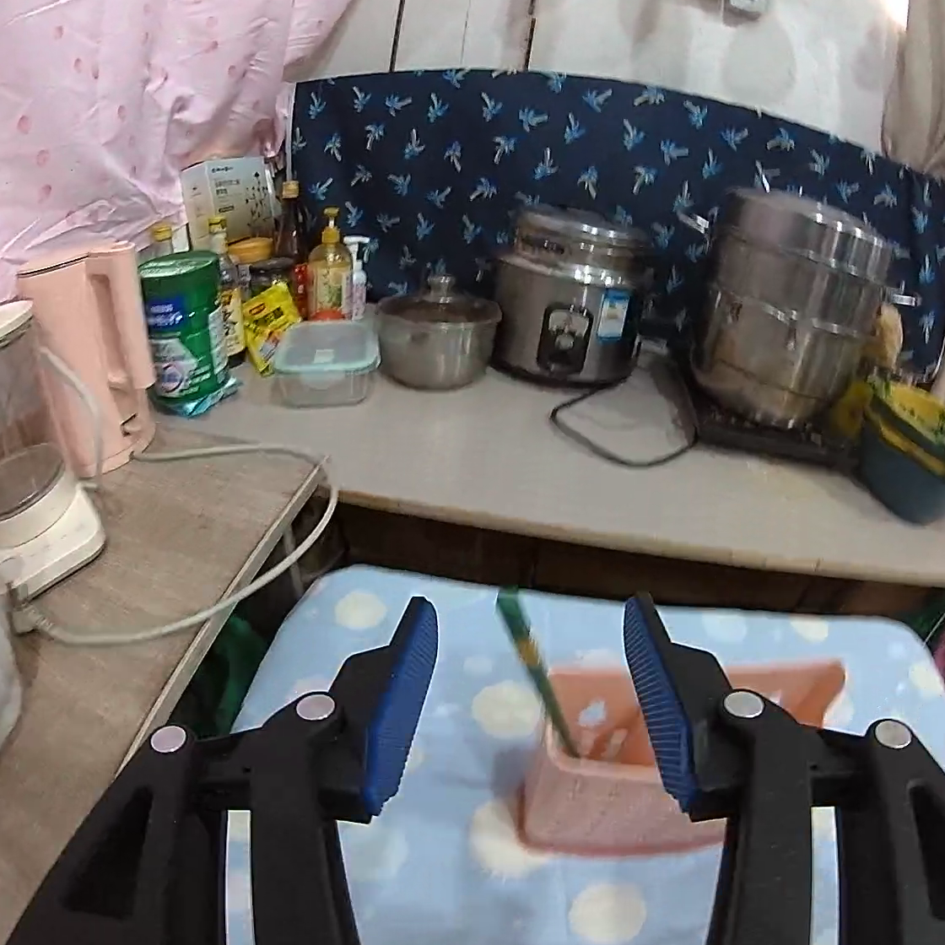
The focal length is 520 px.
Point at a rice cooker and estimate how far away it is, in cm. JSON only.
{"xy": [575, 275], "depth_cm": 69.4}
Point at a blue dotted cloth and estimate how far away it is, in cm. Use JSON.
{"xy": [472, 911], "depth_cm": 23.8}
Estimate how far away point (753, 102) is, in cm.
80.9
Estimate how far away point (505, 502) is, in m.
0.55
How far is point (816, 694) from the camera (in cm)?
27.5
